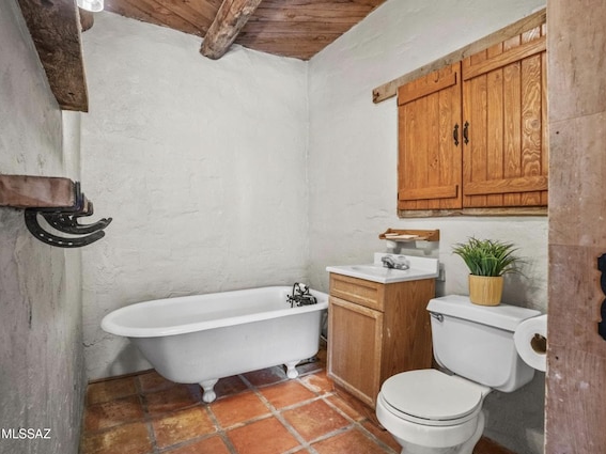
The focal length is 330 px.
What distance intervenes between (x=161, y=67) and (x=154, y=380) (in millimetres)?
2476

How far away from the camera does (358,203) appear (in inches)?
110

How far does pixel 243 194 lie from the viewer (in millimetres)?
3097

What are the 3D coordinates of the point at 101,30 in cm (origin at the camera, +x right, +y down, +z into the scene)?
(-152, -148, 250)

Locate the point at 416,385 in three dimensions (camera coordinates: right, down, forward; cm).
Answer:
(52, 73, 155)

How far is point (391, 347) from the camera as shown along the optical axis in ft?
6.30

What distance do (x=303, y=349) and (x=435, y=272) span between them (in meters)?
1.12

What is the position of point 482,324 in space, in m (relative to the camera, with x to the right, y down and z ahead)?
(0.84, 0.46, 1.57)

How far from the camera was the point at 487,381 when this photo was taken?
156 centimetres

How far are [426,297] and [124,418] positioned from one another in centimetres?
198

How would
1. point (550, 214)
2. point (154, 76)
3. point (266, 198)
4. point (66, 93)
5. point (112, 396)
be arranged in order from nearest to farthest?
point (550, 214)
point (66, 93)
point (112, 396)
point (154, 76)
point (266, 198)

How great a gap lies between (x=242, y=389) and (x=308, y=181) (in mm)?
2005

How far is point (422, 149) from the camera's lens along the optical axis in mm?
2217

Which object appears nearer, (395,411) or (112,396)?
(395,411)

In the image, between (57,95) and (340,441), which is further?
(340,441)

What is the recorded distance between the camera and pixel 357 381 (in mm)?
2058

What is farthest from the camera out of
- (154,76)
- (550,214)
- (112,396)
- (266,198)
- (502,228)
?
(266,198)

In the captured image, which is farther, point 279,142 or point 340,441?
point 279,142

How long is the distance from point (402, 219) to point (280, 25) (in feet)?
6.16

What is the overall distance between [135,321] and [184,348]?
565mm

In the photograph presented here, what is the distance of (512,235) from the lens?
1744 mm

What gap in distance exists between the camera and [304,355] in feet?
8.22

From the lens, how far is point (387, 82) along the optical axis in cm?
249
